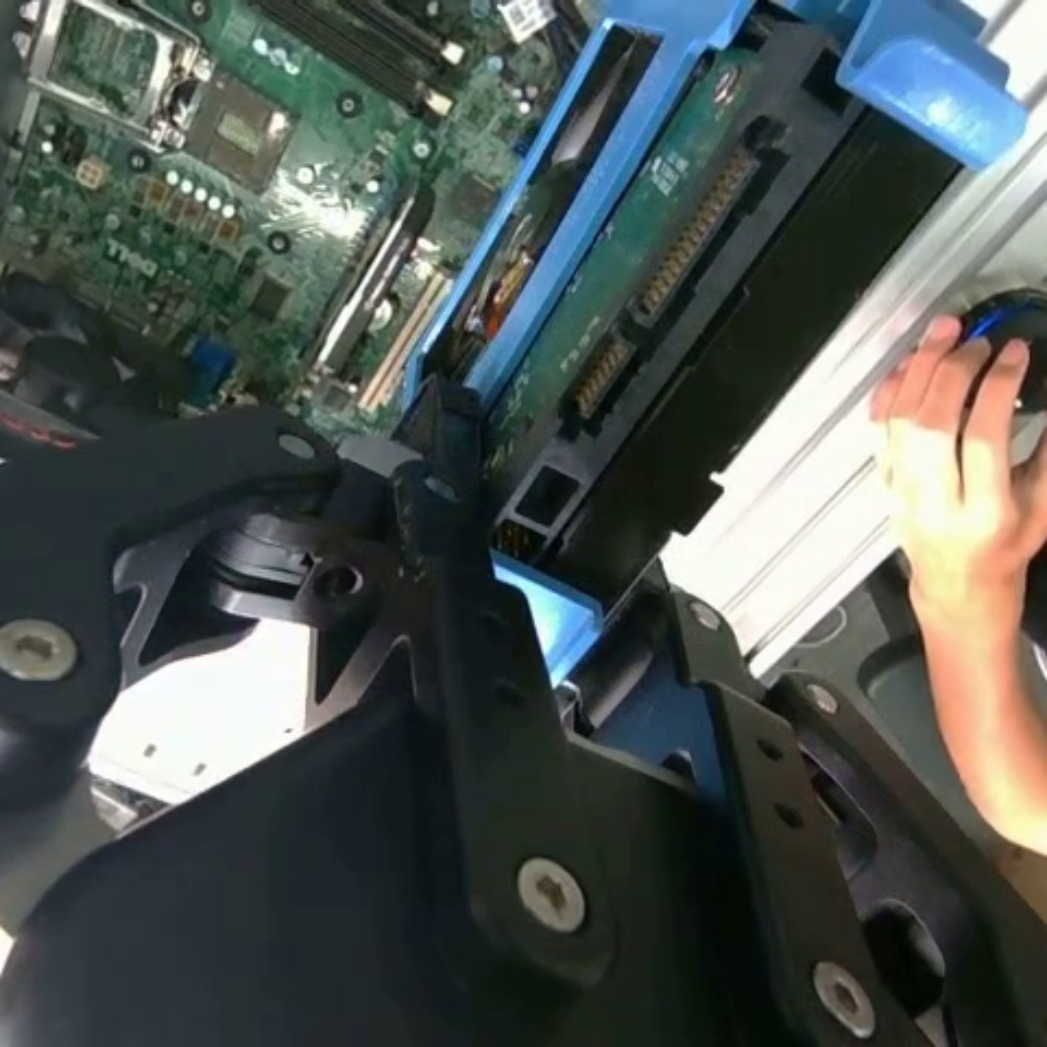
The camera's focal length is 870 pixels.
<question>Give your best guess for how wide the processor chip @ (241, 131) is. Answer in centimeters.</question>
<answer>4.1 cm</answer>
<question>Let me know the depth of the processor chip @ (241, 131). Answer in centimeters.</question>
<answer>40.2 cm</answer>
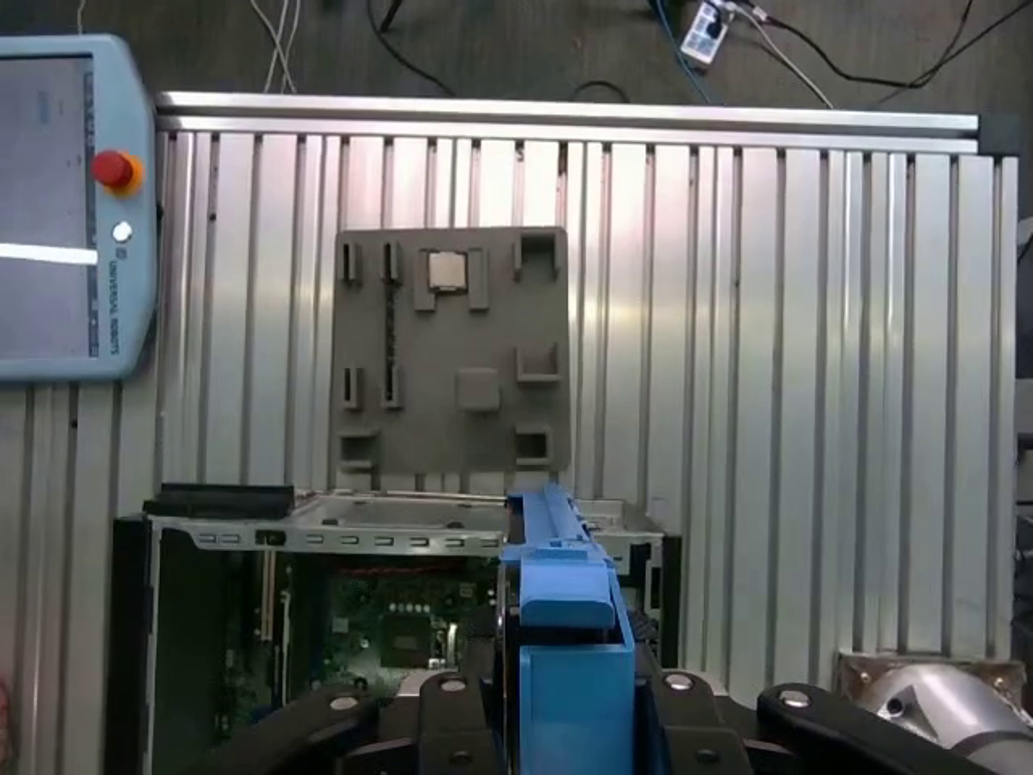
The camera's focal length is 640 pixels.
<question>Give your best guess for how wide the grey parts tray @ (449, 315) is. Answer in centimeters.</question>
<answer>20.7 cm</answer>
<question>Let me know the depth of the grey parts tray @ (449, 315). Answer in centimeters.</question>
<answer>57.0 cm</answer>
